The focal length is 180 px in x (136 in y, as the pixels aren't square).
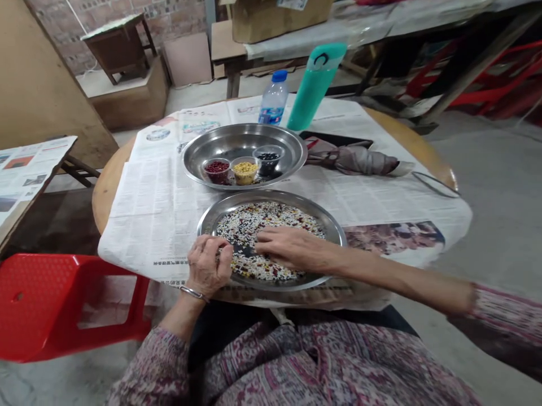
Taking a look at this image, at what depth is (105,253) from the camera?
28.9cm

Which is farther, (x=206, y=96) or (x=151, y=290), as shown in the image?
(x=206, y=96)

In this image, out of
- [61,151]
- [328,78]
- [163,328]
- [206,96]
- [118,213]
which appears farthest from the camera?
[206,96]

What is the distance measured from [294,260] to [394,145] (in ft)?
1.582

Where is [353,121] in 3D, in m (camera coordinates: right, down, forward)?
(0.199, -0.293, 0.643)

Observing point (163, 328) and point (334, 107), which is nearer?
point (163, 328)

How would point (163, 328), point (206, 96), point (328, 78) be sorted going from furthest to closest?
point (206, 96) → point (328, 78) → point (163, 328)

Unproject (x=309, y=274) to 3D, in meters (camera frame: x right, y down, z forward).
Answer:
(0.060, 0.165, 0.367)

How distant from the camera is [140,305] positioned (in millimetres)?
559

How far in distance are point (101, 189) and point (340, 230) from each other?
0.603m

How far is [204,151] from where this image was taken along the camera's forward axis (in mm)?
464

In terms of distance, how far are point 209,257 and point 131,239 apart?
0.223m

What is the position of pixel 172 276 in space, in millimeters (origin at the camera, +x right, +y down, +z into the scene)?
(-178, 190, 305)

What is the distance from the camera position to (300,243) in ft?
0.986

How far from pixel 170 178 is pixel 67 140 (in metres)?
0.823

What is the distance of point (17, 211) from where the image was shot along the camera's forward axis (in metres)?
0.344

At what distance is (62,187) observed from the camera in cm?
93.2

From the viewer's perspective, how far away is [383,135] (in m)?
0.618

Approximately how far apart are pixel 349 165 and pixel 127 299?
1045 mm

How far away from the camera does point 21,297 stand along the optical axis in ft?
0.778

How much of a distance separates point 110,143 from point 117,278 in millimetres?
1204

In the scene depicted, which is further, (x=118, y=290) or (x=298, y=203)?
(x=118, y=290)

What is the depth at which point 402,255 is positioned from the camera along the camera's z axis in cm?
43.0
